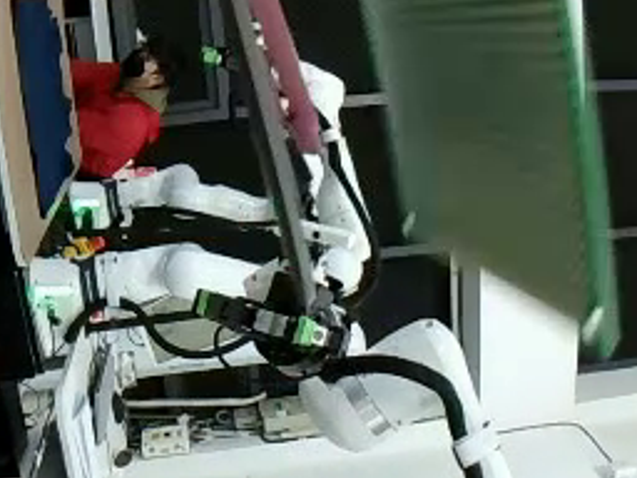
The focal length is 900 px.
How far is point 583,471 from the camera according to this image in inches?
187.44

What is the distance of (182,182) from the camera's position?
8.921 feet

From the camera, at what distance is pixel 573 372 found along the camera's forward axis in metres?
5.31

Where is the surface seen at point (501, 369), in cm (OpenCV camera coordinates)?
(108.9, 75.7, 523.8)

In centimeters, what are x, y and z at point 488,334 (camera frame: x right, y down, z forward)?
(99.1, 54.2, 515.5)

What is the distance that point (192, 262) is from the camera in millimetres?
1924

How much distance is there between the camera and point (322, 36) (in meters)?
4.81

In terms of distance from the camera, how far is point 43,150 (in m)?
2.05

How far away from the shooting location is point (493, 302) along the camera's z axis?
5.12 meters

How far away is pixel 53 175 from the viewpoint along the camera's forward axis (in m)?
2.14

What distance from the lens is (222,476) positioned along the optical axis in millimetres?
5067
